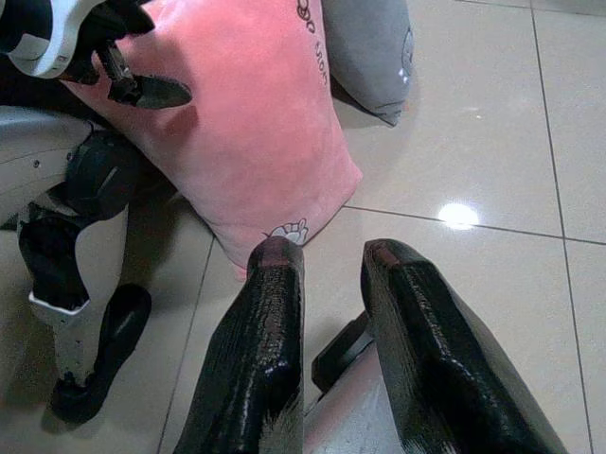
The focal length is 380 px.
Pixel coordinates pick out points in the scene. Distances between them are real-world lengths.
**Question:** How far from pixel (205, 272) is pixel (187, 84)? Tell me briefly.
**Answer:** Somewhere around 36.1 centimetres.

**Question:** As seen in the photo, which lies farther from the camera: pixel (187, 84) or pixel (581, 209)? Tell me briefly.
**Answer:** Pixel (581, 209) is the farther one.

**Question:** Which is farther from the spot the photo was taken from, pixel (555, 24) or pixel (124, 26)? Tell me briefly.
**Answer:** Pixel (555, 24) is more distant.

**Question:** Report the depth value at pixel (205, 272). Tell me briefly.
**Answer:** About 63.0 centimetres from the camera.

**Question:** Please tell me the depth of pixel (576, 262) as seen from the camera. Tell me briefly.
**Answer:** 59.6 centimetres from the camera.

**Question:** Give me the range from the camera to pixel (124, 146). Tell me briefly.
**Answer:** Pixel (124, 146) sits about 36.7 centimetres away.

